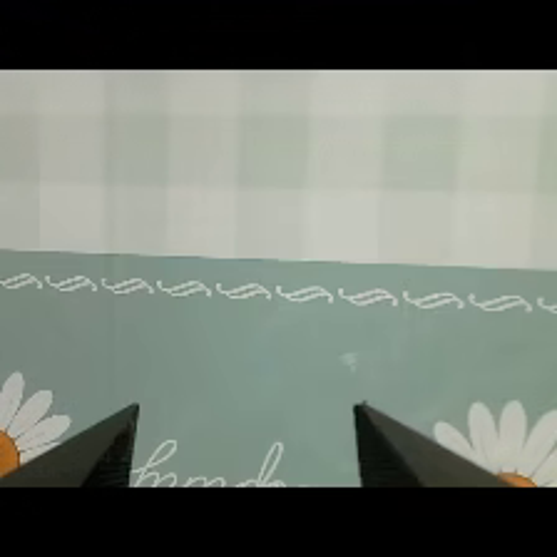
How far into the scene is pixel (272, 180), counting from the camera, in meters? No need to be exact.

0.32 m.

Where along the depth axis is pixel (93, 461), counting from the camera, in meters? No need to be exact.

0.15 m.

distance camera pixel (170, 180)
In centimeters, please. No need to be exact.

33 cm.

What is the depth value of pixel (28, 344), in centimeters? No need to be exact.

35 cm.

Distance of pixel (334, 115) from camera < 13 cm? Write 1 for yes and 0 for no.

0

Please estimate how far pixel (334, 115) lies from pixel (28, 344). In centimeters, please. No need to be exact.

23 cm.

